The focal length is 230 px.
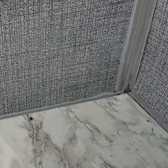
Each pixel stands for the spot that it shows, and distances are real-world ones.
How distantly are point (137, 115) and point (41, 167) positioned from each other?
0.36 m

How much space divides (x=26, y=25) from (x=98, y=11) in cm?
22.6

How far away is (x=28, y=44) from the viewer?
71.8 cm

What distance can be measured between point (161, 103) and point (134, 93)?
0.10 metres

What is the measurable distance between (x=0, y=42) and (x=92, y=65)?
1.116 feet

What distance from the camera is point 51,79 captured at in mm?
827

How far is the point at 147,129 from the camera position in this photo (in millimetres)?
811

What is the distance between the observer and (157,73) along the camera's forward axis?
0.85 meters

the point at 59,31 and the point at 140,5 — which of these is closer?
the point at 59,31

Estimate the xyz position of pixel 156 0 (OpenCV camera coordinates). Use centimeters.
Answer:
(18.6, -22.5, 79.4)

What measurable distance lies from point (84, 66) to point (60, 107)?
159 mm

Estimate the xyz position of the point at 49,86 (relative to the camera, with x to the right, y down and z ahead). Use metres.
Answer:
(-0.119, 0.009, 0.840)

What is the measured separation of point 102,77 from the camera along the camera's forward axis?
93.0 centimetres

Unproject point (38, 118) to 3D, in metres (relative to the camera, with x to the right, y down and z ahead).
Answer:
(-0.143, 0.106, 0.773)

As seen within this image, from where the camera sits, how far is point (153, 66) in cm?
85.3

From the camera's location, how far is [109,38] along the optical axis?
2.793 ft

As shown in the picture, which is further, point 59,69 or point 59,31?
point 59,69

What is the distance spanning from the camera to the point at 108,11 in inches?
31.23

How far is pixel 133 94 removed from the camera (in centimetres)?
92.7

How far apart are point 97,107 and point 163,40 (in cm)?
25.7
